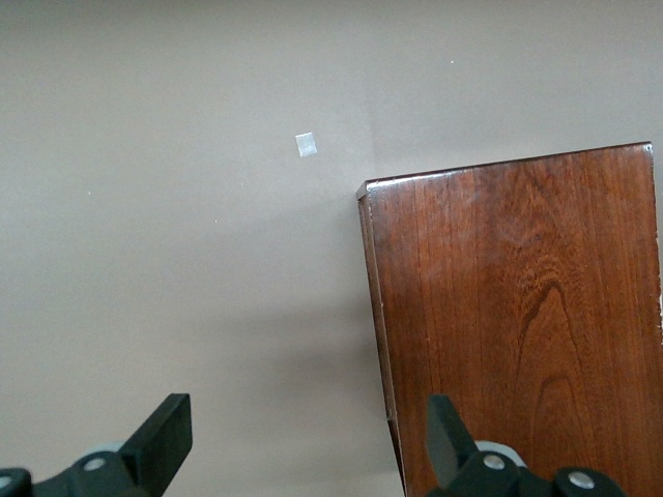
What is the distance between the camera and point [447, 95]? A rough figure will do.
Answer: Estimated at 550 mm.
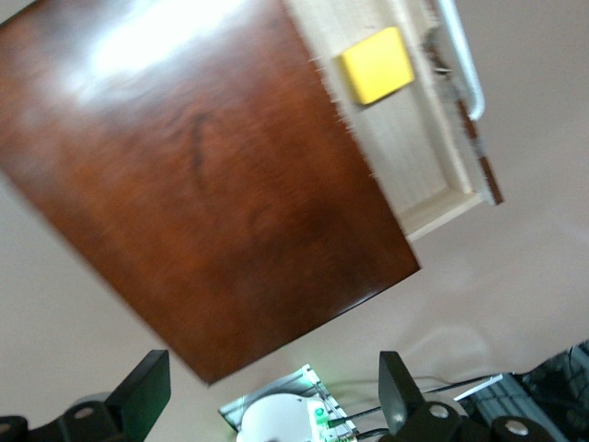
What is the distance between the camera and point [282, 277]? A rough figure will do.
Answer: Estimated at 338 mm.
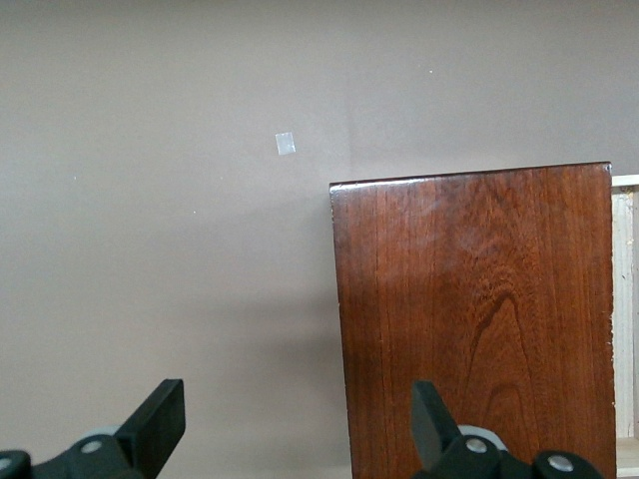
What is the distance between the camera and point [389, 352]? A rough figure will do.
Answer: Estimated at 365 mm.
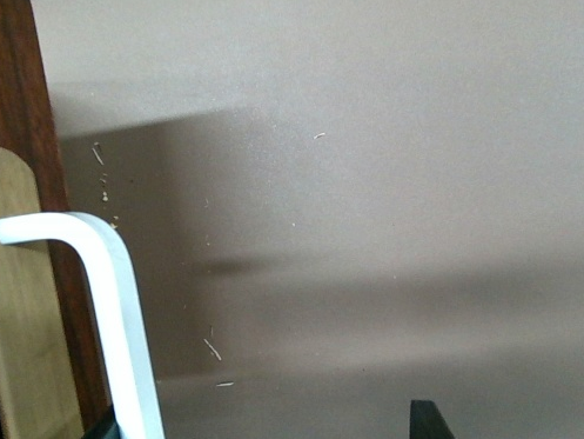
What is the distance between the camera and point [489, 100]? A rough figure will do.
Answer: Estimated at 261 mm.
